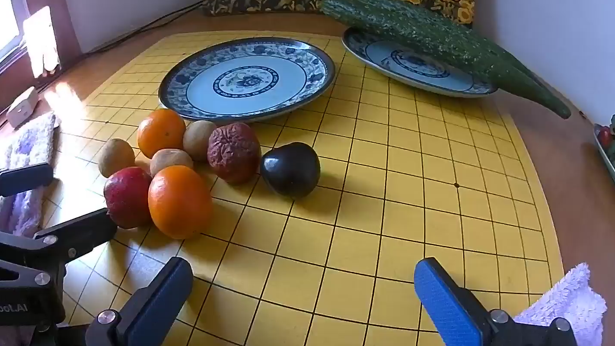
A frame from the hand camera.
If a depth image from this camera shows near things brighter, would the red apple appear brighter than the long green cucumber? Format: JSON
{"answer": "yes"}
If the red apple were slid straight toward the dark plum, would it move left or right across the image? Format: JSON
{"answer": "right"}
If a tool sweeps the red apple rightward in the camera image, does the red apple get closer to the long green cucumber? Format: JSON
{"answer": "yes"}
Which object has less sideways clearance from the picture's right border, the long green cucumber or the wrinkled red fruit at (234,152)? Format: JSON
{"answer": "the long green cucumber"}
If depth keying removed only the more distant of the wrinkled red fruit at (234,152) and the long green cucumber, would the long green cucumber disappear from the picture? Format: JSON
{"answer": "yes"}
